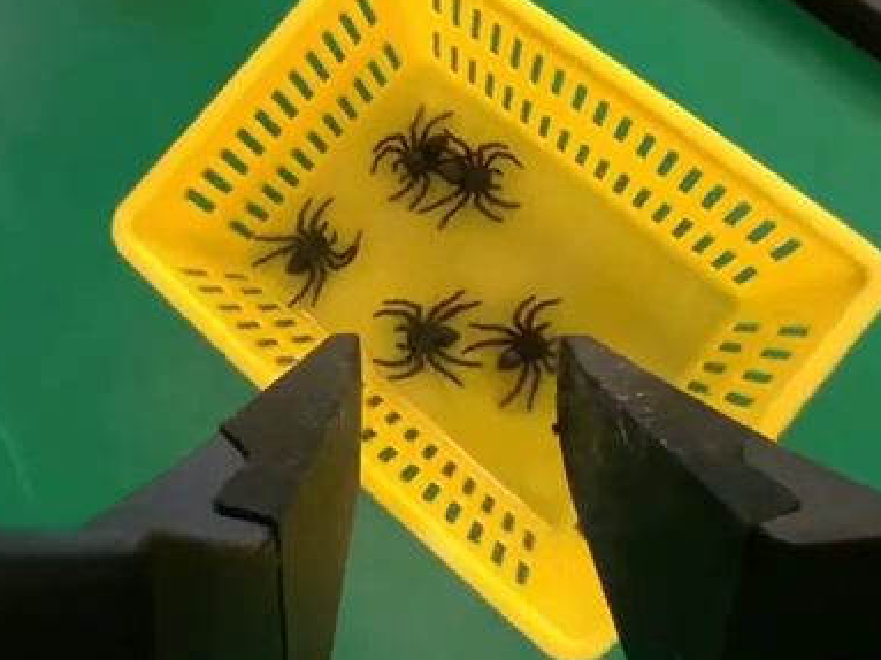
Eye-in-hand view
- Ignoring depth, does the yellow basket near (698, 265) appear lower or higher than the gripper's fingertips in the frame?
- In the frame, the yellow basket near (698, 265) appears higher than the gripper's fingertips.
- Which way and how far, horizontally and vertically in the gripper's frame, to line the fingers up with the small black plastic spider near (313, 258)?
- It's 4.0 cm to the left and 2.8 cm down.
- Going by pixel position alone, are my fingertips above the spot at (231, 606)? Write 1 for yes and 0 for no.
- 1.
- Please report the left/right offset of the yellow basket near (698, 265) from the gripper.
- From here, 7.3 cm to the right.
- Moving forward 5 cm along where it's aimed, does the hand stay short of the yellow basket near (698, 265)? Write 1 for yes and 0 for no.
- 1
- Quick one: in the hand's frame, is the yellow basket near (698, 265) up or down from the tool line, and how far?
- The gripper's vertical error to the yellow basket near (698, 265), expressed in its own frame, is 2.5 cm down.
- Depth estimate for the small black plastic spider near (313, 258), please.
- Around 23.3 cm.
